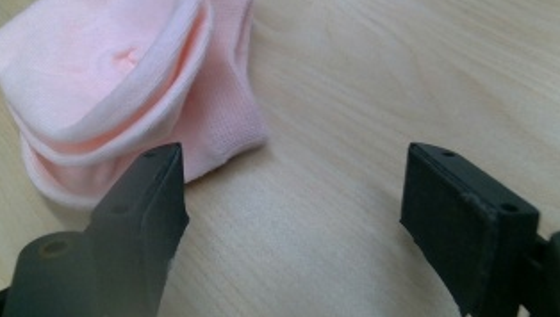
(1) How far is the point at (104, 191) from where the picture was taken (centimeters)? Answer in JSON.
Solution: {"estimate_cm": 11.2}
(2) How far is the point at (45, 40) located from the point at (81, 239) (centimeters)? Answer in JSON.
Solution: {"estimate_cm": 10.0}
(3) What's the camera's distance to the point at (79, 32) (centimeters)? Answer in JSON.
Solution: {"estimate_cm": 13.3}
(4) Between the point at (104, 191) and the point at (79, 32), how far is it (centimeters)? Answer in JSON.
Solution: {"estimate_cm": 6.2}
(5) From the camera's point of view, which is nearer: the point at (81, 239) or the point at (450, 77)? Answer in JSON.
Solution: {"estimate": "point at (81, 239)"}
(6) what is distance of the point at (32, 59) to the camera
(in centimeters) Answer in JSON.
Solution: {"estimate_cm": 12.5}
